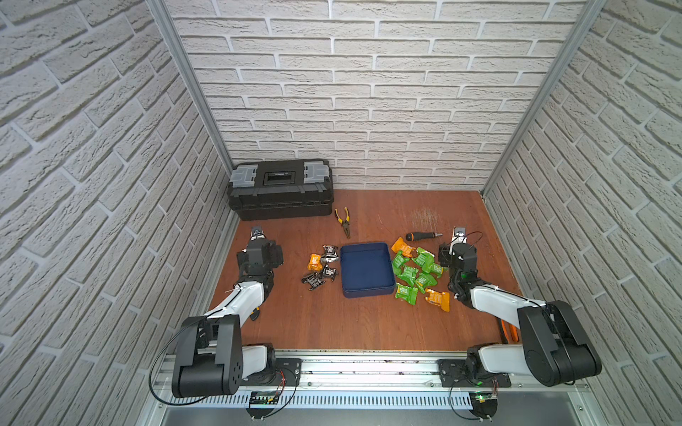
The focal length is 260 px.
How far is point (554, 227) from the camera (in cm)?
84.9
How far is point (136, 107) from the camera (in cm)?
65.1
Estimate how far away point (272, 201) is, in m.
1.03
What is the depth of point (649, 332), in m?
0.58
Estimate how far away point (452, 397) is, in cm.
72.1
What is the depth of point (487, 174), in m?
1.20
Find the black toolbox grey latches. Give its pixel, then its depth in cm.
(287, 188), 99.9 cm
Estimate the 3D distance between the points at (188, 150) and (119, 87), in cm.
28.4
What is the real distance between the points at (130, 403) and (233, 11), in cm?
108.6
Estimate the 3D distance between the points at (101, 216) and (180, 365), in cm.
38.8
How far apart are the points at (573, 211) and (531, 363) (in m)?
0.55
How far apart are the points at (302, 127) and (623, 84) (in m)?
0.94
